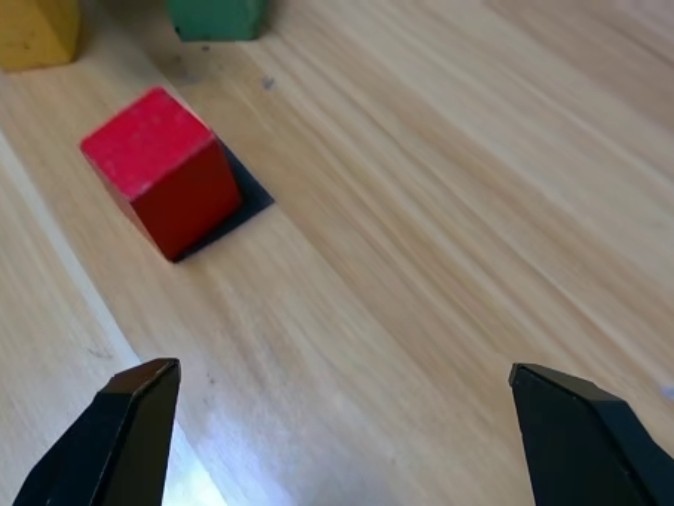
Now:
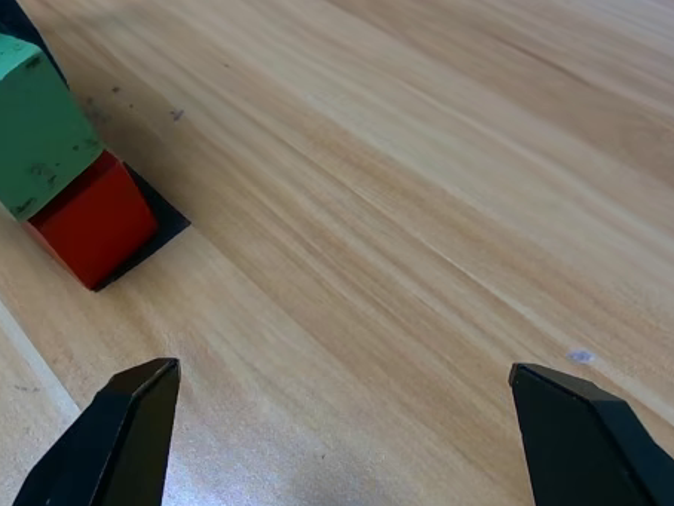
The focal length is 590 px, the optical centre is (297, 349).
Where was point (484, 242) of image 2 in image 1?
[580, 257]
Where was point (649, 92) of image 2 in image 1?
out of view
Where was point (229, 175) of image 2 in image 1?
[317, 155]
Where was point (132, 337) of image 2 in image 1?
[209, 315]
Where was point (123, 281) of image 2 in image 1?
[203, 255]
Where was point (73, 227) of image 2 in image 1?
[162, 200]
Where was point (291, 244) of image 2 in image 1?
[377, 235]
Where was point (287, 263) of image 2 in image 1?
[371, 255]
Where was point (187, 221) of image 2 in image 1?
[271, 199]
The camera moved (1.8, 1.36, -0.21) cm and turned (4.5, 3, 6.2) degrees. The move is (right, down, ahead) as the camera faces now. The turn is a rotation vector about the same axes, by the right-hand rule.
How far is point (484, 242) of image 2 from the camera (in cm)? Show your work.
Same point in image 1: (580, 257)
Lens distortion: small
With the camera's turn undone = (580, 257) rotated by (-4.5, -3, -6.2) degrees = (532, 278)
Parallax in x = 532 − 484 = 48 px
Pixels from centre = 532 − 297 = 235 px
Depth = (focal length × move right − pixels from centre × move ahead) ÷ parallax = (590 × 1.8 − 235 × (-0.21)) ÷ 48 = (1062 − (-49.35)) ÷ 48 = 1111.35 ÷ 48 = 23.2 cm
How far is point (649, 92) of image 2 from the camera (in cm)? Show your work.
Same point in image 1: out of view, so can't triangulate
Depth ≈ 24.8 cm
